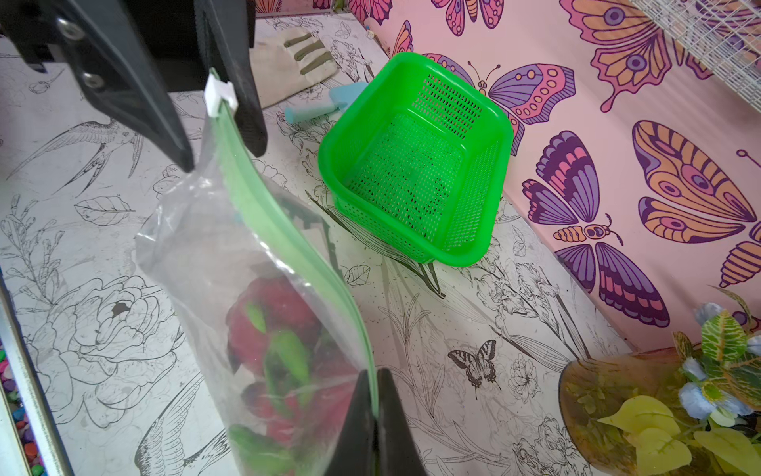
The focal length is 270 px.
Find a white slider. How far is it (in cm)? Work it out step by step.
Position in the image: (218, 96)
Edge pixels: (204, 96), (234, 90)
Apparent span = √((234 − 204)² + (96 − 90)²) = 31 px
Actual span ≈ 1.3 cm
Depth = focal length × actual span ÷ apparent span = 270 × 1.3 ÷ 31 = 11.3 cm
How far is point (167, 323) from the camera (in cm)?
30.4
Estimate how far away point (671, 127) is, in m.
0.387
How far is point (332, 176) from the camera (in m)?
0.345
